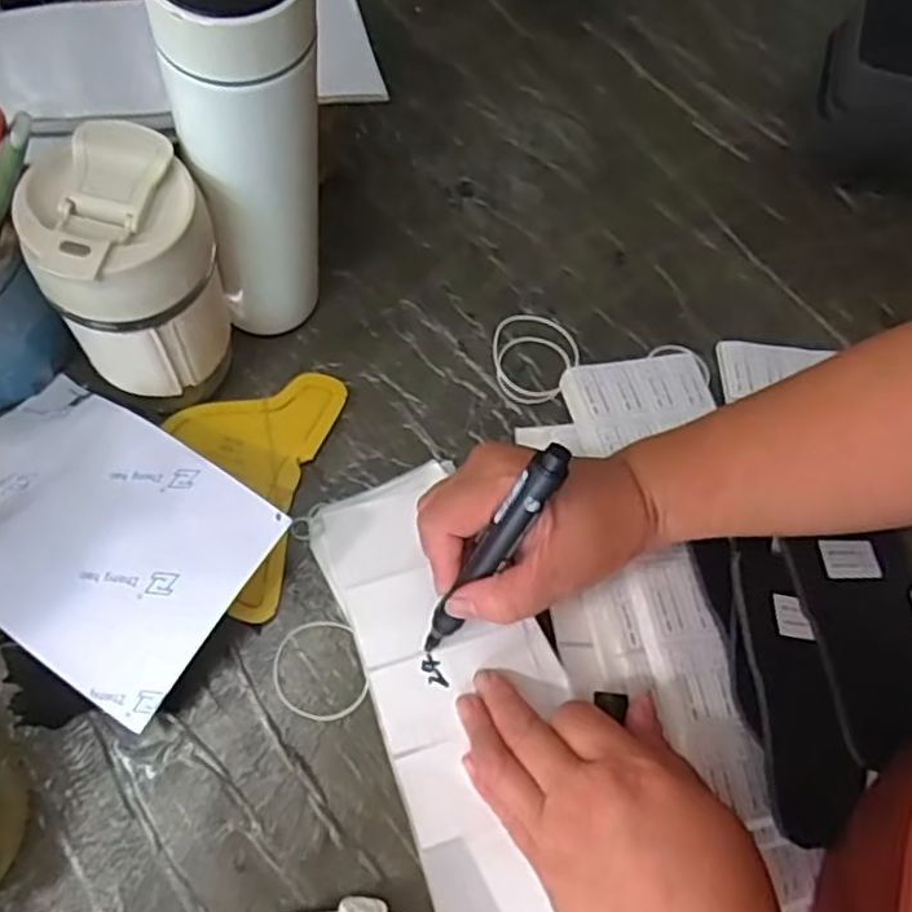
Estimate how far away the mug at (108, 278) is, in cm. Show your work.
Edges: (57, 143), (209, 395)
True size: about 15.0 cm
Size in pixels = sqrt((209 - 57)^2 + (395 - 143)^2) = 294 px
Focal length: about 760 px
Depth = focal length * true size / size in pixels = 760 * 15.0 / 294 = 38.8 cm
